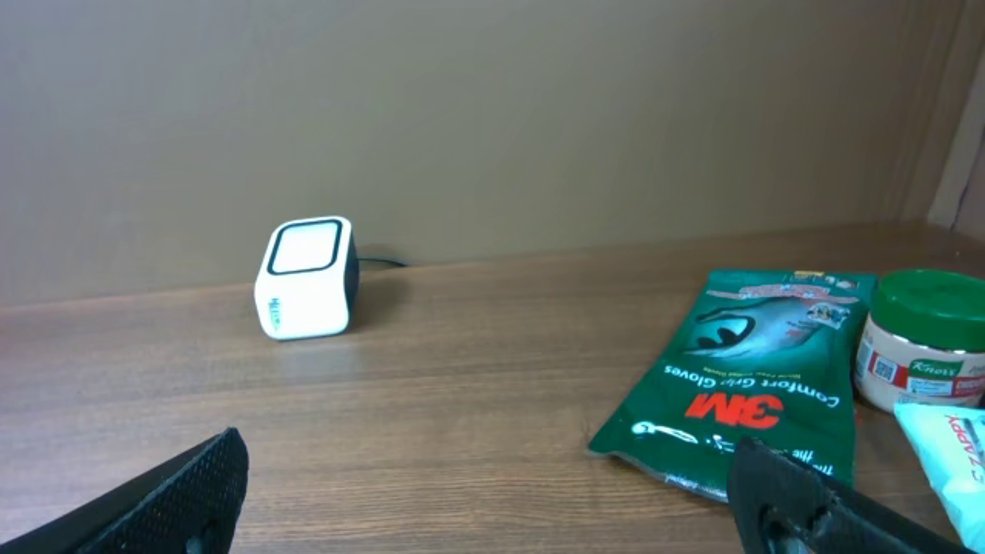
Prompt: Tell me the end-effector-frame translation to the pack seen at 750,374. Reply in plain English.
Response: In the tool frame, the offset from the fingertips to the pack seen at 750,374 is 7.3in right, 5.5in down and 8.8in forward.

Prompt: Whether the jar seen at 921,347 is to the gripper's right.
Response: Yes.

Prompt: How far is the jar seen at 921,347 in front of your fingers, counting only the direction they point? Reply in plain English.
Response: The fingertips would draw level with the jar seen at 921,347 after a forward move of 7.4in.

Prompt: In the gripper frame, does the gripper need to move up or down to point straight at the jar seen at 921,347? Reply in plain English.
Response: In the gripper's frame, pointing straight at the jar seen at 921,347 requires the gripper to move down.

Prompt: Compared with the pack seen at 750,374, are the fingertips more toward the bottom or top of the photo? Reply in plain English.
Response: The fingertips are closer to the bottom edge than the pack seen at 750,374.

